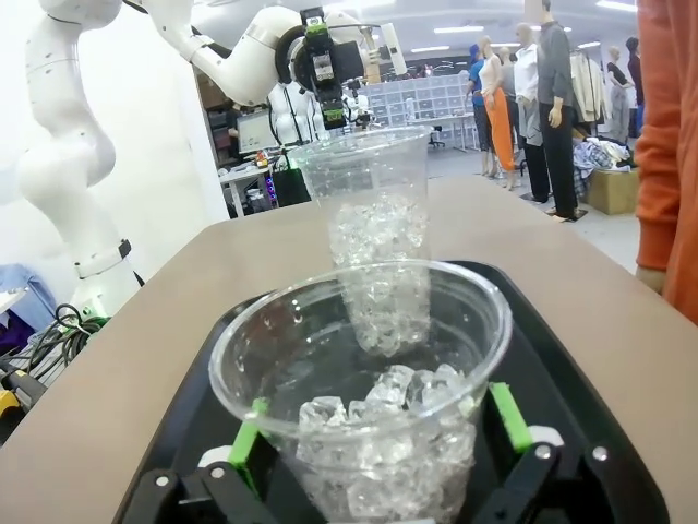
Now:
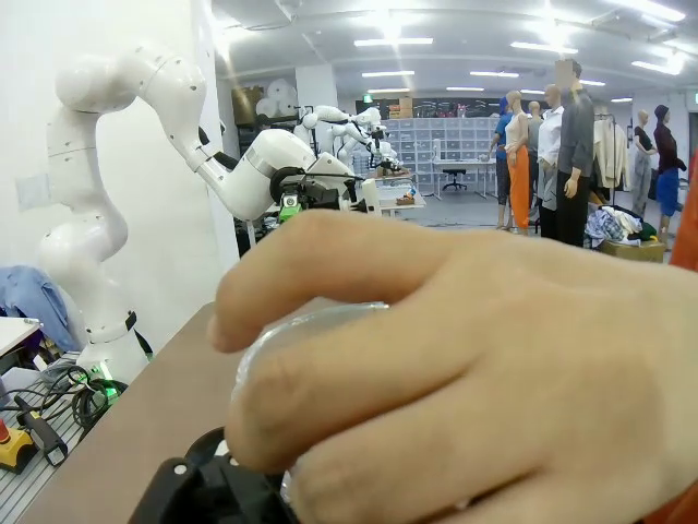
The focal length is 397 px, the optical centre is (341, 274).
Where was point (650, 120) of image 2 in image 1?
[622, 55]
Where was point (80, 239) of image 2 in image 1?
[63, 153]
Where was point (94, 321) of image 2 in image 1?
[83, 250]
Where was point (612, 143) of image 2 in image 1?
[588, 77]
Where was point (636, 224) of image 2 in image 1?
[623, 151]
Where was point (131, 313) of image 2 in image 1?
[124, 241]
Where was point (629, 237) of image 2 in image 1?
[618, 164]
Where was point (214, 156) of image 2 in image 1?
[209, 45]
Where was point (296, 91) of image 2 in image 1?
hidden
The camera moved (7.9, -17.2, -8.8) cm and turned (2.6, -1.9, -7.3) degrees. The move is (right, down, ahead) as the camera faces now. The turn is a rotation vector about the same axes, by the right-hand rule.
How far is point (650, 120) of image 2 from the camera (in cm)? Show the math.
Same point in image 1: (622, 55)
Lens distortion: too large to triangulate
Estimated depth ≈ 350.1 cm
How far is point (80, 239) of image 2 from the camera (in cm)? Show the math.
Same point in image 1: (63, 153)
Lens distortion: too large to triangulate
Estimated depth ≈ 65.6 cm
